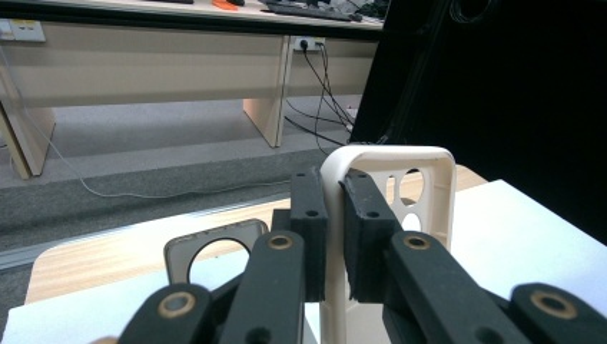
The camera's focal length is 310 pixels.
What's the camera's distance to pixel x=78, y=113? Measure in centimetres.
roughly 196.8 centimetres

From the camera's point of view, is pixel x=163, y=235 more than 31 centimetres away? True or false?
true

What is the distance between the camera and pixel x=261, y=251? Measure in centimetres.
roughly 6.8 centimetres

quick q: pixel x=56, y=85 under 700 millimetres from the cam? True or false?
false

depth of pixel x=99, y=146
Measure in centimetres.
roughly 171.1 centimetres

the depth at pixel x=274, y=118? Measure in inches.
roughly 72.5 inches

